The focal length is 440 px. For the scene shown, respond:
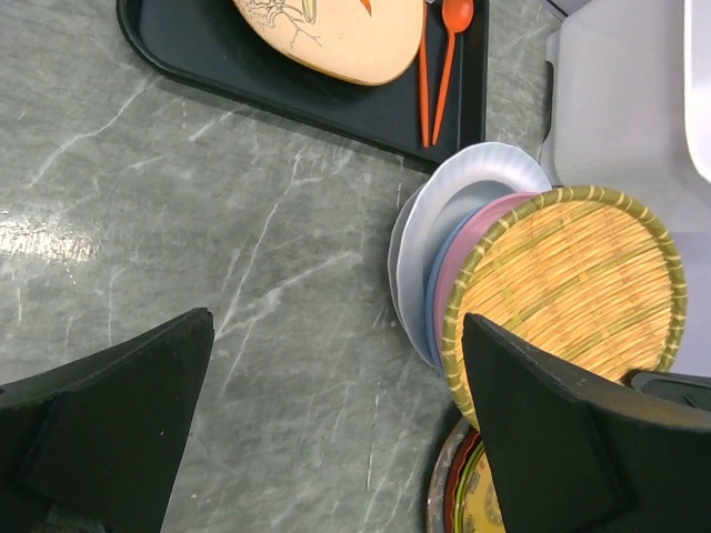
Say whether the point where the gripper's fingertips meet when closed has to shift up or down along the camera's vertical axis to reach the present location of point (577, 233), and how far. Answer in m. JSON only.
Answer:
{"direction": "up", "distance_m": 0.040}

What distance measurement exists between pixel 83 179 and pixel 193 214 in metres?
0.070

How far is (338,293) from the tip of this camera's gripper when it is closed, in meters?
0.223

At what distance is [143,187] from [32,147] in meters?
0.064

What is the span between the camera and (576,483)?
7.3 cm

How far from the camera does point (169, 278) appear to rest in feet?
0.978

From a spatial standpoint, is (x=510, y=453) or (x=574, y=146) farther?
(x=574, y=146)

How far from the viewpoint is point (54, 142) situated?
0.266m

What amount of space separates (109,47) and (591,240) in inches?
13.41

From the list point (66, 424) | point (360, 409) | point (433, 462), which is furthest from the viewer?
point (433, 462)

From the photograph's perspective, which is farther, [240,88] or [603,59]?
[603,59]

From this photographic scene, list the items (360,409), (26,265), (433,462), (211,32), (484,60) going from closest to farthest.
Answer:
(26,265), (211,32), (360,409), (433,462), (484,60)

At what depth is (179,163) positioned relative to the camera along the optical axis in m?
0.306

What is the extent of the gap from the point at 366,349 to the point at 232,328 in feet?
0.401

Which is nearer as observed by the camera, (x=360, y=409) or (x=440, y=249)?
(x=440, y=249)

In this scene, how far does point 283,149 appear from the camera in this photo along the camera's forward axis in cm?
35.2

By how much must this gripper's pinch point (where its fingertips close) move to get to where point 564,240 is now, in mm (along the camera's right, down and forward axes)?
(139, -36, 125)

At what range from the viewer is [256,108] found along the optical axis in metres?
0.340

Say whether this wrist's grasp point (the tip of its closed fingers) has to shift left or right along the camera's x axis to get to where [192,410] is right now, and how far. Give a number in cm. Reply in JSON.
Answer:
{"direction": "left", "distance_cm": 4.4}

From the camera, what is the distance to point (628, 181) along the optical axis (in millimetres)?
482

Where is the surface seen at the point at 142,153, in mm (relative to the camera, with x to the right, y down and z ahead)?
(-143, -78, 293)

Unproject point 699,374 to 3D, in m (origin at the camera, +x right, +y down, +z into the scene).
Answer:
(0.576, 0.176, 0.717)

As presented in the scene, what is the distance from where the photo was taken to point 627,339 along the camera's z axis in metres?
0.297

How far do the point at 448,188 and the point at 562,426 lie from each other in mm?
290

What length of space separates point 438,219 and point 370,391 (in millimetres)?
161

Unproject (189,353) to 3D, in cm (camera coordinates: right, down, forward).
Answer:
(-4.9, 2.5, 12.9)

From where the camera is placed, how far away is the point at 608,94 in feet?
1.556
